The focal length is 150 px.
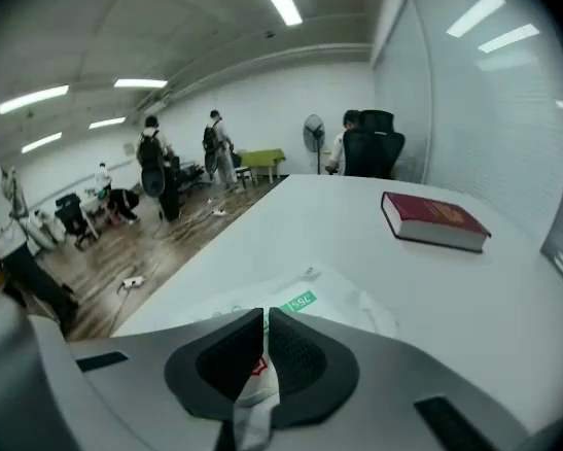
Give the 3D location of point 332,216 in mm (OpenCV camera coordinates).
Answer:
(119, -21, 357)

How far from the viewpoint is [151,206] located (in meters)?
3.195

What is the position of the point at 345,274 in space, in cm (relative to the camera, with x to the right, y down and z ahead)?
(9.0, 6.7, 20.6)

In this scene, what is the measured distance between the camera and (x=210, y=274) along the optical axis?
21.4cm

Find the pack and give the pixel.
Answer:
[303,298]

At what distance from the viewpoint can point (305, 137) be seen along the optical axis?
3.327 m

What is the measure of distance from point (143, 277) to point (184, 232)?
34.37 inches

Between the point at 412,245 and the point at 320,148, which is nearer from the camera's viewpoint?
the point at 412,245

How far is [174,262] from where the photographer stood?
148.9cm

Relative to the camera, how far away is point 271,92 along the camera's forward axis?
301.4 cm

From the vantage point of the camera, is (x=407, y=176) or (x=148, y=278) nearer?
(x=148, y=278)

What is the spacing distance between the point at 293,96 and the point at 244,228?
3910 mm

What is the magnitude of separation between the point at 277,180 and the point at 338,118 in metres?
1.961

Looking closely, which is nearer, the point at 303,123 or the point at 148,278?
the point at 148,278

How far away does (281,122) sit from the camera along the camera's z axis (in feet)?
10.905

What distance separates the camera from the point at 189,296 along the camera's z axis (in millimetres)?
178

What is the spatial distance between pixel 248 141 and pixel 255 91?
1.269 m

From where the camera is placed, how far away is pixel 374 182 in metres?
0.609
